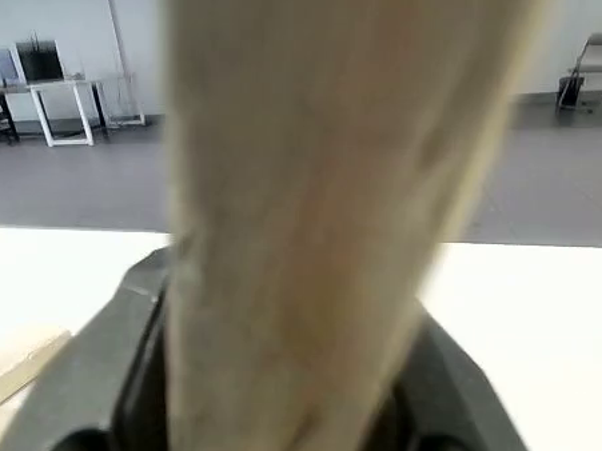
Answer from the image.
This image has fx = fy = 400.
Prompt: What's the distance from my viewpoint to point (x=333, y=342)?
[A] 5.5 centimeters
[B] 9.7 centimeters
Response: [A]

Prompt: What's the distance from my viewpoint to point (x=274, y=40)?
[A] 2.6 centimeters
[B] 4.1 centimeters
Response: [B]

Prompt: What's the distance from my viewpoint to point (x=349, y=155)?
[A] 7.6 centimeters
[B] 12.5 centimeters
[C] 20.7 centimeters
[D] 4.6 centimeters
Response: [D]

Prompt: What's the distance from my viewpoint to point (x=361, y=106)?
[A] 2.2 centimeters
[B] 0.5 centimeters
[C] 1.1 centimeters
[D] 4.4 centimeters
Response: [D]

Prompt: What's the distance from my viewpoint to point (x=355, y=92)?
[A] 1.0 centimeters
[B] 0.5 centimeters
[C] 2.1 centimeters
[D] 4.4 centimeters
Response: [D]

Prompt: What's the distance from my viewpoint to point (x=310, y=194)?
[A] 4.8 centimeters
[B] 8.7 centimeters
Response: [A]

